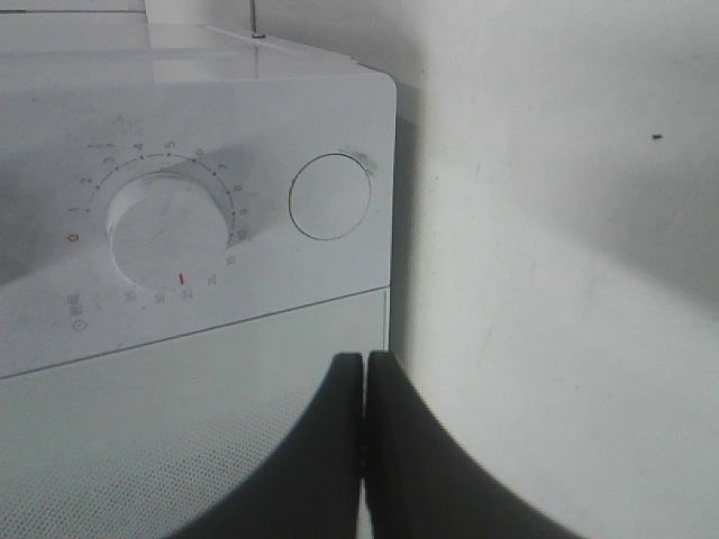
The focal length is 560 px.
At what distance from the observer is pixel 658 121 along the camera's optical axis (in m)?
0.14

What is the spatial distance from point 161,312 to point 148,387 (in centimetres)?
3.2

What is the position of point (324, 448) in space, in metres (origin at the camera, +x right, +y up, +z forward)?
(-0.005, -0.029, 0.080)

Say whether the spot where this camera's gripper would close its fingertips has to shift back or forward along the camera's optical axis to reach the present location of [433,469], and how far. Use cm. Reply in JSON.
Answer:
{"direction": "back", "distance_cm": 4.5}

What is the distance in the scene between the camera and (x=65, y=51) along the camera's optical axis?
239mm

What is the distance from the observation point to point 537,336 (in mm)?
191

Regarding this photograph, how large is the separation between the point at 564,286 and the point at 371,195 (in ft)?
0.28

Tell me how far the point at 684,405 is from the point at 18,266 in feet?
0.65

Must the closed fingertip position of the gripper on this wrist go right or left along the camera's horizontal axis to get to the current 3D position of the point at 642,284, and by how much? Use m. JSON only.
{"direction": "right", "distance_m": 0.075}

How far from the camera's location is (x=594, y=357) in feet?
0.55

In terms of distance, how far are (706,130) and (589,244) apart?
4.5cm

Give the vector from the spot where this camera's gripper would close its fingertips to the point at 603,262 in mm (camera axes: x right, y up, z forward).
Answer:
(69, 27, 40)

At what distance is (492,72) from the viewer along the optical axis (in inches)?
7.52

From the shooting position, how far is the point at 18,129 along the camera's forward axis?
0.550 feet

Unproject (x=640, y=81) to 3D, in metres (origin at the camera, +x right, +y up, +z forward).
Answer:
(0.070, 0.042, 0.141)

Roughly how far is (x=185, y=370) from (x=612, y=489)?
155 millimetres

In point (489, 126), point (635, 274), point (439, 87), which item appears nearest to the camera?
point (635, 274)

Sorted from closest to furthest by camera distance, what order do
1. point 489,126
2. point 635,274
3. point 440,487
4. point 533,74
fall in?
point 440,487 < point 635,274 < point 533,74 < point 489,126

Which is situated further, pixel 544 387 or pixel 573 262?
pixel 544 387

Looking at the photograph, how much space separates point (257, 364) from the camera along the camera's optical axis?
0.772ft

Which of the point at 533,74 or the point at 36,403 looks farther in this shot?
the point at 36,403

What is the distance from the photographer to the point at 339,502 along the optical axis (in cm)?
6.6

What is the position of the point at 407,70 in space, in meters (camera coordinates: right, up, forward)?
(0.020, 0.076, 0.241)

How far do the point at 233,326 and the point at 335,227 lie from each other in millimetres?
57

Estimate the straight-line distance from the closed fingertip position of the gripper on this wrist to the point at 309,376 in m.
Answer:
0.13

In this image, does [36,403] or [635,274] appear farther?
[36,403]

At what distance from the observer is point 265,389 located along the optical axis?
242mm
